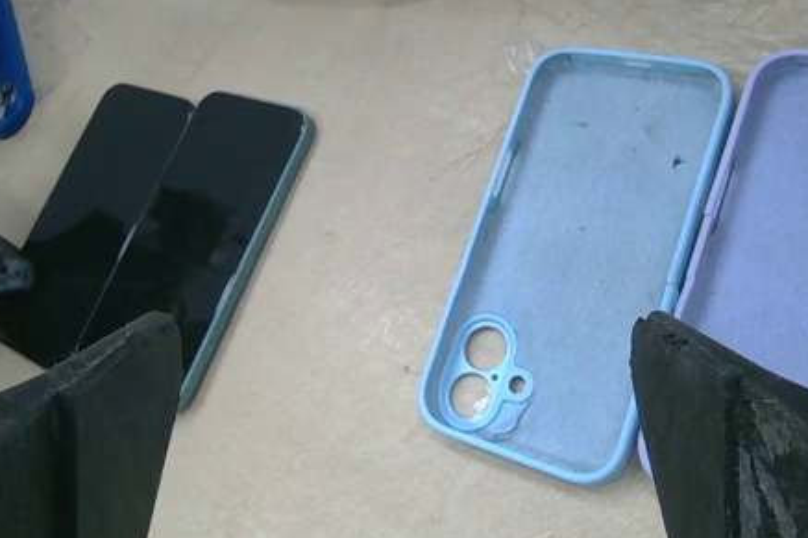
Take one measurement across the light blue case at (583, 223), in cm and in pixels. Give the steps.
Real span ≈ 15.3 cm
Edge pixels: (512, 462), (634, 54)
Span in pixels = √((634 - 512)² + (462 - 54)²) = 426 px
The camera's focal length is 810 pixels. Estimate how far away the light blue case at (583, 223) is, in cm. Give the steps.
Depth = focal length · real span / span in pixels = 810 · 15.3 / 426 = 29.1 cm
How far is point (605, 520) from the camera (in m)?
0.253
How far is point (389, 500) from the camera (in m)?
0.287
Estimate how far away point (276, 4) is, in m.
0.401
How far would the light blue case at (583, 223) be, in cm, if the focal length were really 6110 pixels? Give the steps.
Depth = focal length · real span / span in pixels = 6110 · 15.3 / 426 = 219.4 cm
